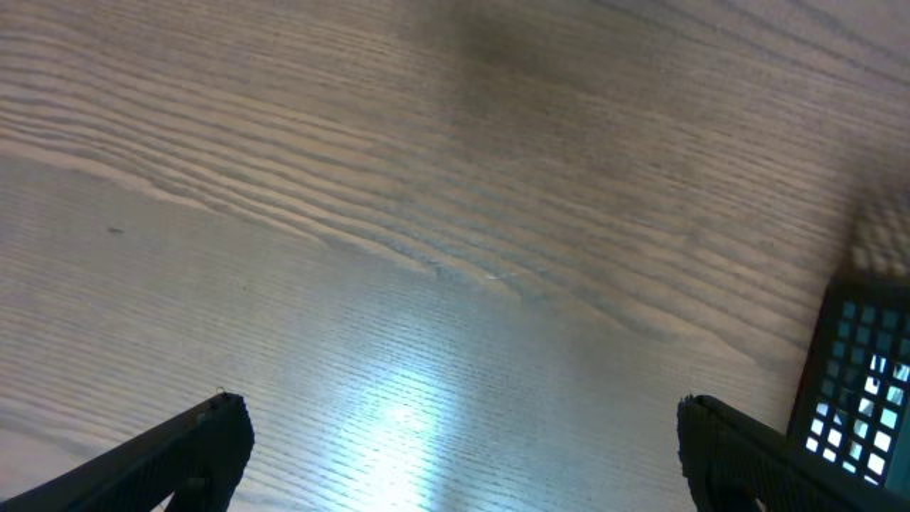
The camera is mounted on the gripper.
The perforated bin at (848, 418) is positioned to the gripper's right.
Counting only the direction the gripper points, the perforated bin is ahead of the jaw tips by 13.3 centimetres.
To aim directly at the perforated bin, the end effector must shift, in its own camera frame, down.
